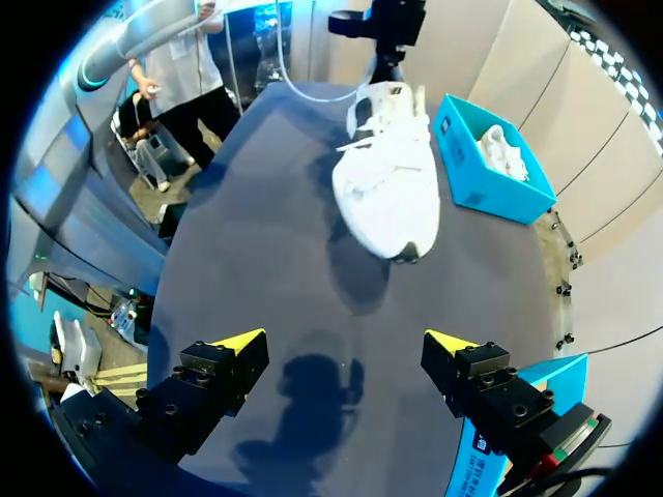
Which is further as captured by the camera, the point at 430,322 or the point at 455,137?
the point at 455,137

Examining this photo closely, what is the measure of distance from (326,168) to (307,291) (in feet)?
0.96

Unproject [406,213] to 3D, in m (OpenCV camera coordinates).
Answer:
(0.051, -0.035, 0.178)

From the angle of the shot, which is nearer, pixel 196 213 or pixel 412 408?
pixel 412 408

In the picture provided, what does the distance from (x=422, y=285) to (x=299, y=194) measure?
310 millimetres

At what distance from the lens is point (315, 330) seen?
1.123 ft

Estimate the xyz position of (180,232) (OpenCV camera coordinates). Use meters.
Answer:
(-0.370, -0.050, 0.383)

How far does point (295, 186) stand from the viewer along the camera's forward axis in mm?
453

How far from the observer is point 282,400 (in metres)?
0.29

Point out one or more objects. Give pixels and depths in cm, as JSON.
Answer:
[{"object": "sneaker", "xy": [387, 180], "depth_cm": 18.2}]

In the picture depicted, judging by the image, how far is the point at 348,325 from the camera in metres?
0.35

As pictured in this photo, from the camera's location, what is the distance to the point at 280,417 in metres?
0.28

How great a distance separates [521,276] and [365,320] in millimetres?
424

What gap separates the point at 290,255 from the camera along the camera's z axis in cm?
39.0

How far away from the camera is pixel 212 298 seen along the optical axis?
341 millimetres

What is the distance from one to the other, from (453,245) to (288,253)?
0.34 m

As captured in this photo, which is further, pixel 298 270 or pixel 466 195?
pixel 466 195

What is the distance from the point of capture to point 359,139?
211 millimetres
